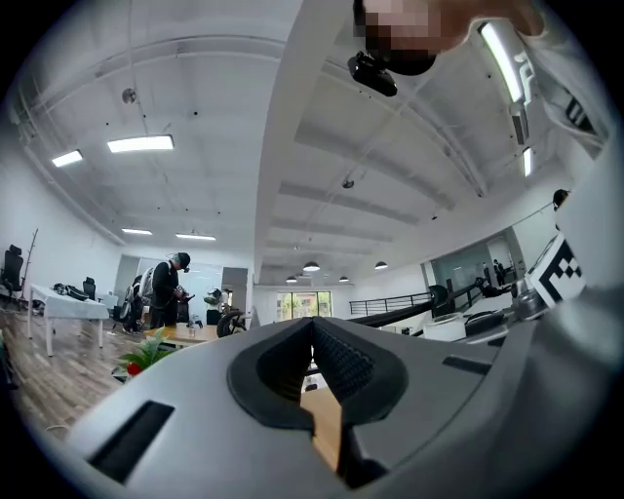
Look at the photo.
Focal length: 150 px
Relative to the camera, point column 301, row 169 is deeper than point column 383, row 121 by 3.8 ft.
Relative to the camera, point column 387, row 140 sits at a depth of 7.4 ft.
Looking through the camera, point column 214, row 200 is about 11.8 ft away.
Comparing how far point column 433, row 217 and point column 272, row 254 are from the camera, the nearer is point column 433, row 217.
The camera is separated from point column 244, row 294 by 16.8 ft.
